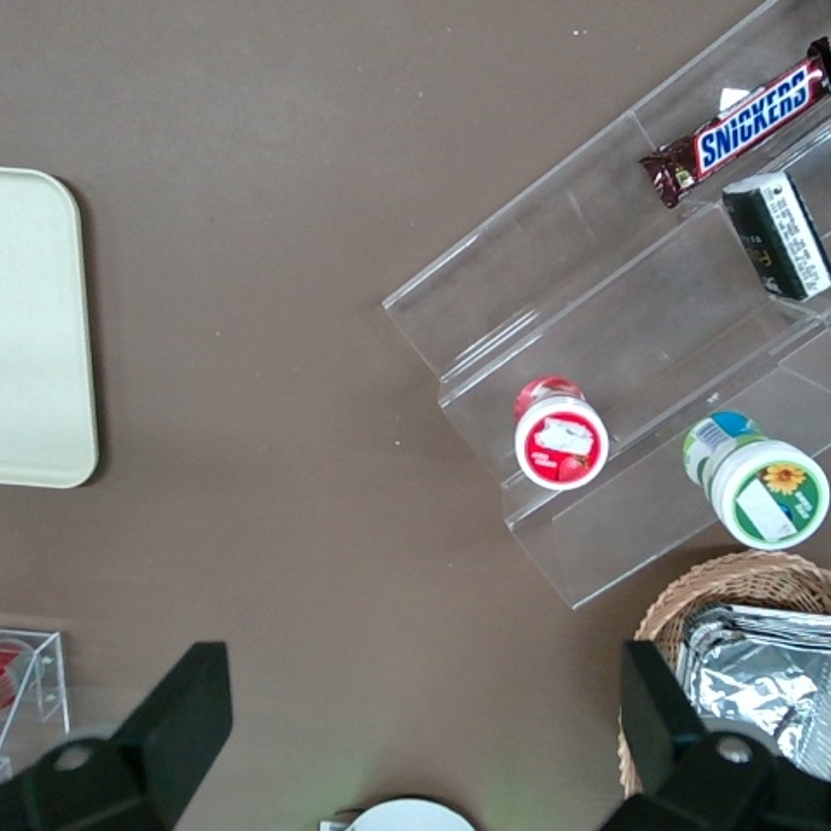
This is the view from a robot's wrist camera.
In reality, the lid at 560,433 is six centimetres wide.
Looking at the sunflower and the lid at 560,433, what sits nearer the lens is the sunflower.
